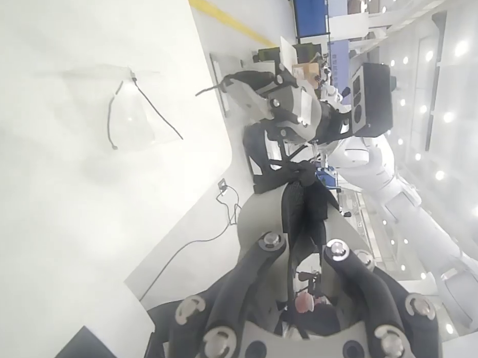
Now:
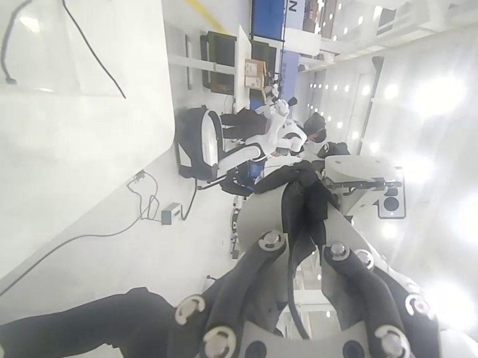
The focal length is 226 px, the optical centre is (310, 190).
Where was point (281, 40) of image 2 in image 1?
[327, 32]
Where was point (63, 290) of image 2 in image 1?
[186, 283]
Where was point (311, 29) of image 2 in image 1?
[357, 10]
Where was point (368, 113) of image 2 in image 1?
[434, 81]
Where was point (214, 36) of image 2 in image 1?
[264, 52]
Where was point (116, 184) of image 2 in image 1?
[193, 202]
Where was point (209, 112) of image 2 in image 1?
hidden
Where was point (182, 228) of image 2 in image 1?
hidden
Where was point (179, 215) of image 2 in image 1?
hidden
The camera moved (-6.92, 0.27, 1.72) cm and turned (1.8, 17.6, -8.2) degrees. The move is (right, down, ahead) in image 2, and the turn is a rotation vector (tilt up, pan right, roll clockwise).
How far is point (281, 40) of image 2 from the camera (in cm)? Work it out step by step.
In image 1: (327, 32)
Lens distortion: small
With the camera's turn undone = (327, 32) rotated by (-1.8, -17.6, 8.2) degrees = (279, 40)
Parallax in x = 279 - 281 = -2 px, too small to triangulate
Depth by eye: about 500.0 cm
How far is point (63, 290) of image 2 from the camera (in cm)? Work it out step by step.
In image 1: (186, 283)
Lens distortion: small
With the camera's turn undone = (186, 283) rotated by (-1.8, -17.6, 8.2) degrees = (52, 289)
Parallax in x = 52 - 63 = -11 px
Pixels from centre = 52 - 310 = -258 px
Depth = (focal length * move right - pixels from centre * move ahead) / parallax = (226 * (-6.92) - (-258) * 1.72) / (-11) = (-1563.92 - (-443.76)) / (-11) = -1120.16 / (-11) = 101.8 cm
